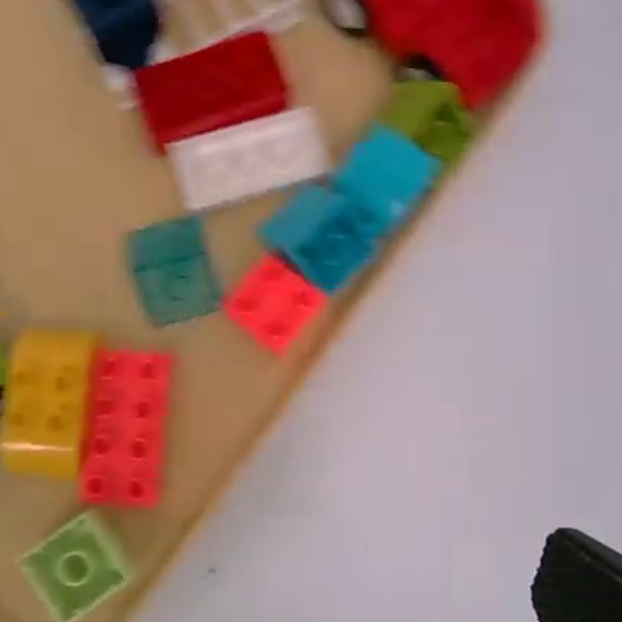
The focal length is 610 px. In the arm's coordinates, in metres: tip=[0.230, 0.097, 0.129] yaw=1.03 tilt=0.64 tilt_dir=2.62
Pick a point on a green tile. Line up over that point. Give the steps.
Green tile: pixel (78, 568)
Spot straight below the gripper: (251, 499)
Error right in the picture ≈ -0.068 m
Error up in the picture ≈ -0.025 m
Picture right, in the arm's axes = (cos(yaw), sin(yaw)) = (cos(1.03), sin(1.03)) = (0.515, 0.857)
Picture up, in the arm's axes = (-sin(yaw), cos(yaw)) = (-0.857, 0.515)
Move = error right · picture right + error up · picture up = -0.068 · (0.515, 0.857) + (-0.025) · (-0.857, 0.515) = (-0.014, -0.071) m
Target = tip + move = (0.230, 0.097) + (-0.014, -0.071) = (0.216, 0.026) m
Length of the move = √((-0.014)² + (-0.071)²) = 0.072 m
Lined up before the move (within 0.02 m)? 0.072 ≥ 0.02, so no
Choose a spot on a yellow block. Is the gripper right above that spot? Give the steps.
Yellow block: pixel (48, 405)
Spot straight below the gripper: (251, 499)
Error right in the picture ≈ -0.082 m
Error up in the picture ≈ 0.039 m
Picture right, in the arm's axes = (cos(yaw), sin(yaw)) = (cos(1.03), sin(1.03)) = (0.515, 0.857)
Picture up, in the arm's axes = (-sin(yaw), cos(yaw)) = (-0.857, 0.515)
Move = error right · picture right + error up · picture up = -0.082 · (0.515, 0.857) + 0.039 · (-0.857, 0.515) = (-0.076, -0.050) m
Target = tip + move = (0.230, 0.097) + (-0.076, -0.050) = (0.154, 0.047) m
Length of the move = √((-0.076)² + (-0.050)²) = 0.091 m
Lined up (within 0.02 m)? 0.091 ≥ 0.02, so no
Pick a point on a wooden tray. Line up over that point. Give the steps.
Wooden tray: pixel (28, 140)
Spot straight below the gripper: (251, 499)
Error right in the picture ≈ -0.102 m
Error up in the picture ≈ 0.165 m
Picture right, in the arm's axes = (cos(yaw), sin(yaw)) = (cos(1.03), sin(1.03)) = (0.515, 0.857)
Picture up, in the arm's axes = (-sin(yaw), cos(yaw)) = (-0.857, 0.515)
Move = error right · picture right + error up · picture up = -0.102 · (0.515, 0.857) + 0.165 · (-0.857, 0.515) = (-0.194, -0.002) m
Target = tip + move = (0.230, 0.097) + (-0.194, -0.002) = (0.036, 0.095) m
Length of the move = √((-0.194)² + (-0.002)²) = 0.194 m
Lined up before the move (within 0.02 m)? 0.194 ≥ 0.02, so no
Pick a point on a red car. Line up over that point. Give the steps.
Red car: pixel (439, 22)
Spot straight below the gripper: (251, 499)
Error right in the picture ≈ 0.083 m
Error up in the picture ≈ 0.202 m
Picture right, in the arm's axes = (cos(yaw), sin(yaw)) = (cos(1.03), sin(1.03)) = (0.515, 0.857)
Picture up, in the arm's axes = (-sin(yaw), cos(yaw)) = (-0.857, 0.515)
Move = error right · picture right + error up · picture up = 0.083 · (0.515, 0.857) + 0.202 · (-0.857, 0.515) = (-0.130, 0.175) m
Target = tip + move = (0.230, 0.097) + (-0.130, 0.175) = (0.100, 0.272) m
Length of the move = √((-0.130)² + 0.175²) = 0.218 m
Lined up before the move (within 0.02 m)? 0.218 ≥ 0.02, so no
